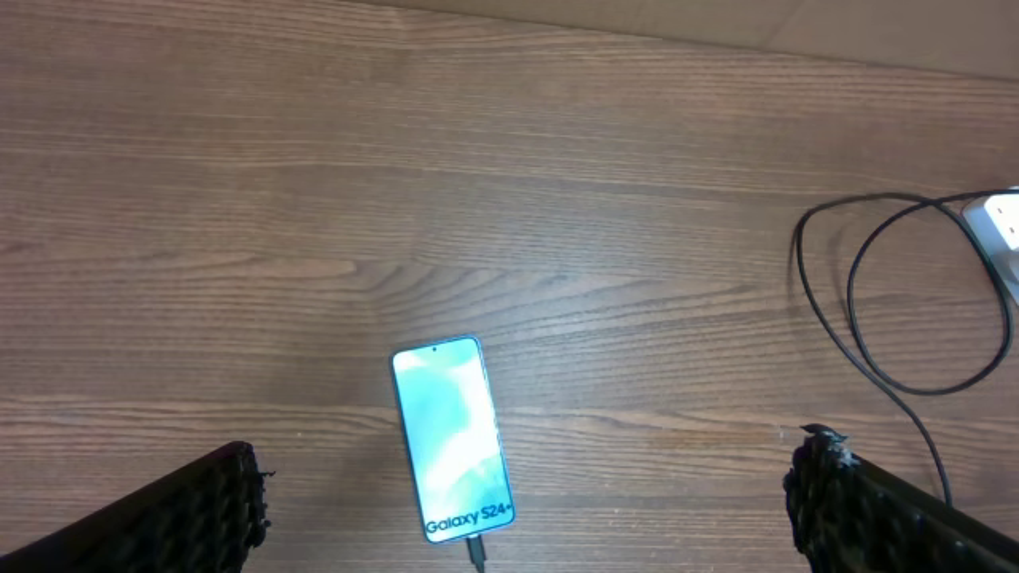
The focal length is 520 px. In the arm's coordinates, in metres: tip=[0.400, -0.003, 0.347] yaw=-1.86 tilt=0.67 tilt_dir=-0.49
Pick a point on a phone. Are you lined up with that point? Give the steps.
Phone: at (440, 379)
Going straight down, the gripper lands at: (442, 406)
Offset right in the picture ≈ -0.003 m
Offset up in the picture ≈ 0.023 m
Picture right, in the arm's axes = (cos(yaw), sin(yaw)) = (cos(-1.86), sin(-1.86)) = (-0.285, -0.958)
Picture up, in the arm's axes = (-sin(yaw), cos(yaw)) = (0.958, -0.285)
Move = offset right × picture right + offset up × picture up = -0.003 × (-0.285, -0.958) + 0.023 × (0.958, -0.285) = (0.023, -0.004) m
Target = tip + move = (0.400, -0.003) + (0.023, -0.004) = (0.423, -0.007) m
Length of the move = √(0.023² + (-0.004)²) = 0.023 m
Lined up (within 0.02 m)? 0.023 ≥ 0.02, so no
